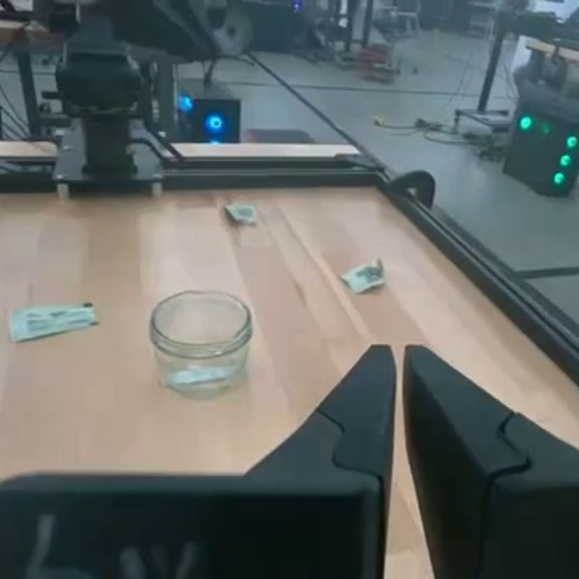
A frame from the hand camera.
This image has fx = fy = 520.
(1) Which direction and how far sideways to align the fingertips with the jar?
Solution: 11.7cm to the left
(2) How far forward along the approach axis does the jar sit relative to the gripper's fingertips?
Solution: 25.8cm
